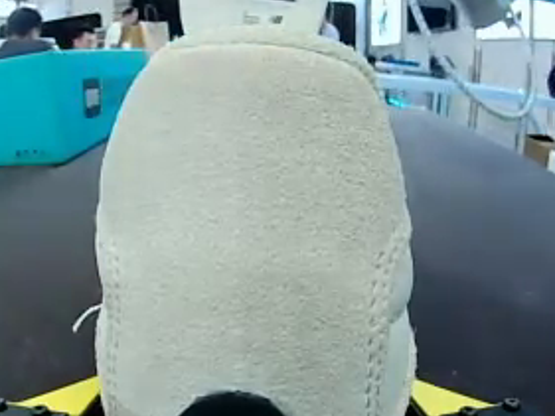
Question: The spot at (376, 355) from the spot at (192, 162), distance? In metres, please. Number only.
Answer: 0.046

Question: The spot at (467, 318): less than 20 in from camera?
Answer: yes

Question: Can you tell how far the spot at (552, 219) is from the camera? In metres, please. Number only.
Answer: 0.329

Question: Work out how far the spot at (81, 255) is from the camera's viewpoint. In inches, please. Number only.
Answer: 9.7

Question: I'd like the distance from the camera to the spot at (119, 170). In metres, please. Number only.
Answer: 0.072

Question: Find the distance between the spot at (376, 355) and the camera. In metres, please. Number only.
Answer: 0.068

